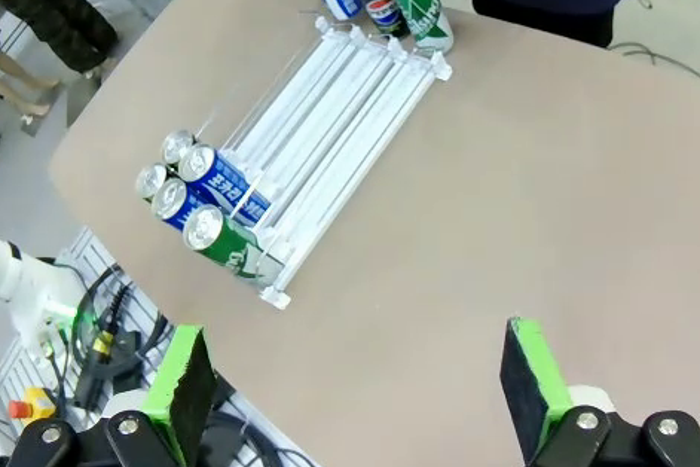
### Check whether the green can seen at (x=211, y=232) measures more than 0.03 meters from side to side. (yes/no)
yes

